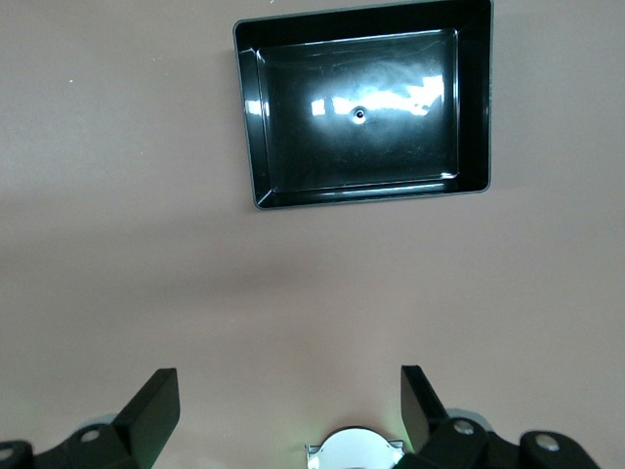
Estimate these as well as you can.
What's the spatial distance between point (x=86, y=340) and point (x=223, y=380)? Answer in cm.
26.3 centimeters.

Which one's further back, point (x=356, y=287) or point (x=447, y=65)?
Point (x=356, y=287).

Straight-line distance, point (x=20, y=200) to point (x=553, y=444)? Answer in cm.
78.0 centimeters.

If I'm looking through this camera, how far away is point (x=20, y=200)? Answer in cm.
63.0 centimeters.

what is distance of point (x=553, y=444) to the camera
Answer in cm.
9.3 centimeters.

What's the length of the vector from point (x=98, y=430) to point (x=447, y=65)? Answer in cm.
60.5 centimeters.

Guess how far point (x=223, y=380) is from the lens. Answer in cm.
70.0 centimeters.

